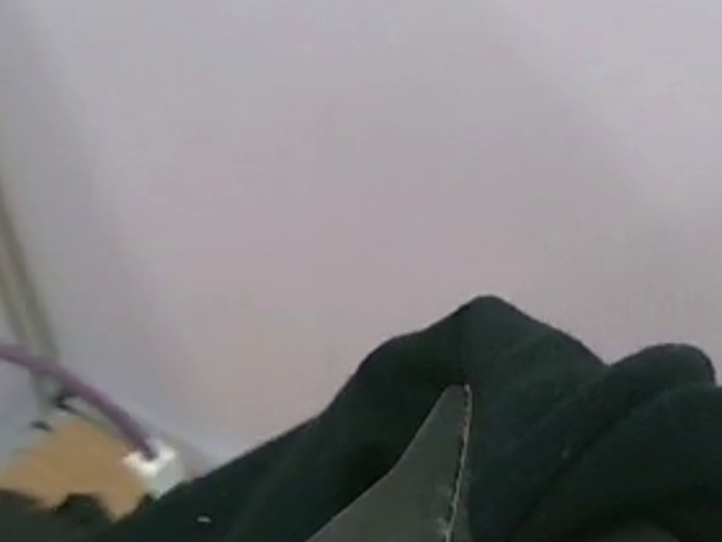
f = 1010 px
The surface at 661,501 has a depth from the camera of 103 millimeters.
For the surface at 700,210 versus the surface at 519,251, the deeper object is the surface at 519,251.
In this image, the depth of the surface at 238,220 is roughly 759 millimeters.
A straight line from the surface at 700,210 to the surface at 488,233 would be 143 millimeters long.
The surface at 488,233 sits 612 millimeters from the camera.
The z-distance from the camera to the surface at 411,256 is 663 millimeters.
